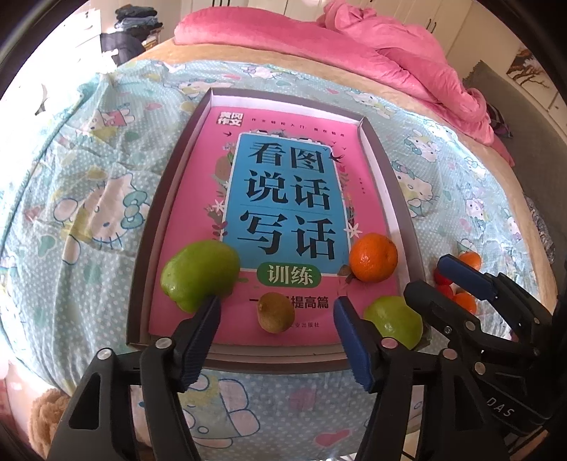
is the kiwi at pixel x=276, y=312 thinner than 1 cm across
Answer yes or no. No
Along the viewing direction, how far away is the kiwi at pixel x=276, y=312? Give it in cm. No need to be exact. 13
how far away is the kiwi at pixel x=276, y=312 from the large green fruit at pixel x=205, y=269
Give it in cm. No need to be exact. 5
